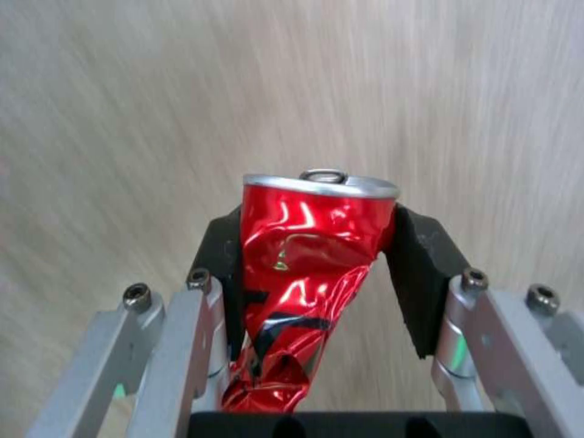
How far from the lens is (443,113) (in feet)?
0.55

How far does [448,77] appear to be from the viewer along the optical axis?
0.553ft

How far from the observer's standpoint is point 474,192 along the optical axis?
0.16m

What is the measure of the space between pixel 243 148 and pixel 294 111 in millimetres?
39

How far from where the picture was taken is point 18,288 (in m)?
0.23

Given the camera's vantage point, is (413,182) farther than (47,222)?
No

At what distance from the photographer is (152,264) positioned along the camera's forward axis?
0.668 ft

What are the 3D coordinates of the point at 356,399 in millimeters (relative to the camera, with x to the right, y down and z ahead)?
(35, 76, 161)

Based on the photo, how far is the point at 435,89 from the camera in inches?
6.68

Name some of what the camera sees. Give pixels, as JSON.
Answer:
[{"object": "crushed red can", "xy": [304, 267]}]

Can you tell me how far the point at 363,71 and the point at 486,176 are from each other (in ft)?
0.27

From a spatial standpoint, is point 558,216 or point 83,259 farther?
point 83,259

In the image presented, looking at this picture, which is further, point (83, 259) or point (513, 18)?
point (83, 259)

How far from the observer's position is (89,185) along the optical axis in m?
0.23

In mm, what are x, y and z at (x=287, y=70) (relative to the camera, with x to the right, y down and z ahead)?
(-4, -73, 198)

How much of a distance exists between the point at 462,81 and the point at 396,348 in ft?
0.39

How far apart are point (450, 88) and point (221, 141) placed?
0.475ft

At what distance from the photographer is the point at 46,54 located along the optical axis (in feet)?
0.87
